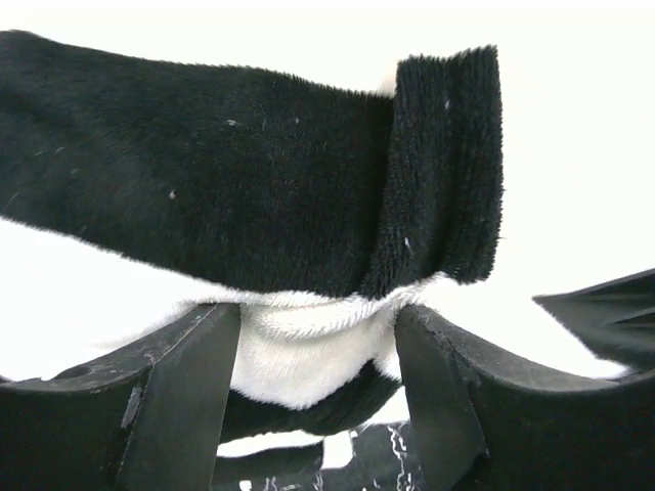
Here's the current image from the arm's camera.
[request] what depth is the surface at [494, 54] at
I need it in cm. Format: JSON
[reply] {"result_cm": 10.9}
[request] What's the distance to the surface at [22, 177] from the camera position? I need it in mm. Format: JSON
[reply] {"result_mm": 118}
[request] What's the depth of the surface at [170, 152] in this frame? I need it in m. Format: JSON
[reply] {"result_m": 0.119}
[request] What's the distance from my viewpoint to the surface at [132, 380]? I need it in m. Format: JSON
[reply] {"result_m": 0.069}
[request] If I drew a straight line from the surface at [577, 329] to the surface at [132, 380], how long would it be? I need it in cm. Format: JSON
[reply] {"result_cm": 16.4}
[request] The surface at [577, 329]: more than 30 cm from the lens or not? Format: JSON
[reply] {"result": false}
